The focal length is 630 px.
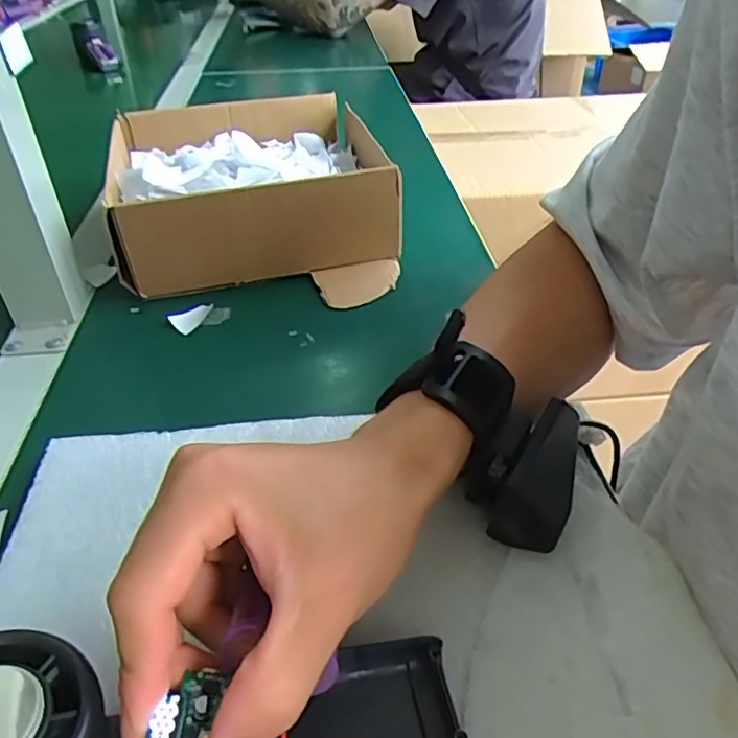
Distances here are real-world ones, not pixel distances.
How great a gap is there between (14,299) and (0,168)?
0.291 ft

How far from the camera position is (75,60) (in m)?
1.065

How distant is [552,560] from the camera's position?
0.261 metres

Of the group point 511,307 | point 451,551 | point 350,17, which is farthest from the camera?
point 350,17

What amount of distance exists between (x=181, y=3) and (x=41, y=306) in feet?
5.224

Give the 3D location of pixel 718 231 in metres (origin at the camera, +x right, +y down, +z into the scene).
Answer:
(0.141, -0.055, 0.253)

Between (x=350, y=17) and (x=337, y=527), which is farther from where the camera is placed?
(x=350, y=17)

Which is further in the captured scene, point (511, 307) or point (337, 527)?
point (511, 307)

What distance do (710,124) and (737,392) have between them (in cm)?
10.3

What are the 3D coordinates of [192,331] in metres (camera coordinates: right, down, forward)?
(-0.116, -0.025, 0.416)

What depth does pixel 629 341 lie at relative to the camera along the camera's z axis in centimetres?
32.9

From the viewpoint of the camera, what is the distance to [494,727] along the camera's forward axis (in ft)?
0.694

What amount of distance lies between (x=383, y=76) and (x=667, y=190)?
86.8cm

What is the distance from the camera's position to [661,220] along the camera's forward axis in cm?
26.8

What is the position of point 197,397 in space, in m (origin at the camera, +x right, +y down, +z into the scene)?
(-0.110, 0.018, 0.401)

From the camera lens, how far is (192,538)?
0.582 ft

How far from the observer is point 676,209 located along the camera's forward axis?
0.850 ft

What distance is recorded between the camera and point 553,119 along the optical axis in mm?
1052

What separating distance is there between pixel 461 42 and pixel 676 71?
45.44 inches

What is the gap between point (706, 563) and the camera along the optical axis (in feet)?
0.795

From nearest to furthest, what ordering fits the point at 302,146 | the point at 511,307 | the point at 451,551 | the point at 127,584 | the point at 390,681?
the point at 127,584, the point at 390,681, the point at 451,551, the point at 511,307, the point at 302,146

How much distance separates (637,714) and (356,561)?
0.113m

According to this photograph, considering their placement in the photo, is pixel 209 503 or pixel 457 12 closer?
pixel 209 503
